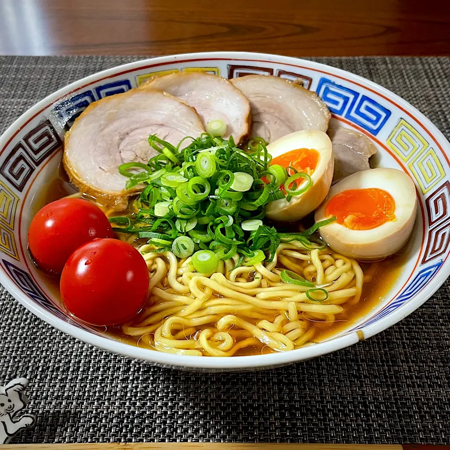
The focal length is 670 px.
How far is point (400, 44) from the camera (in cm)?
47.4
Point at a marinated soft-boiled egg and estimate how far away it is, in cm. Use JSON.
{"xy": [369, 213], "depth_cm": 31.6}
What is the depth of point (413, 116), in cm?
33.4
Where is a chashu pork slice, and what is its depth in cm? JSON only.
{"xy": [123, 139], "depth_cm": 36.0}
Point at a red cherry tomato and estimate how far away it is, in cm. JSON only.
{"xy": [104, 282], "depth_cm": 27.8}
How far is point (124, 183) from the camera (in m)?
0.347
